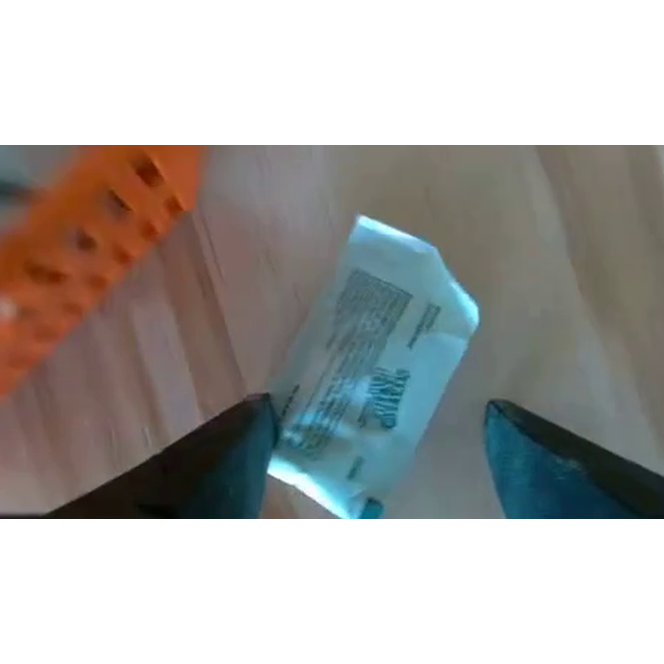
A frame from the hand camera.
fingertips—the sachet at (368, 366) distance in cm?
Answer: 1.9 centimeters
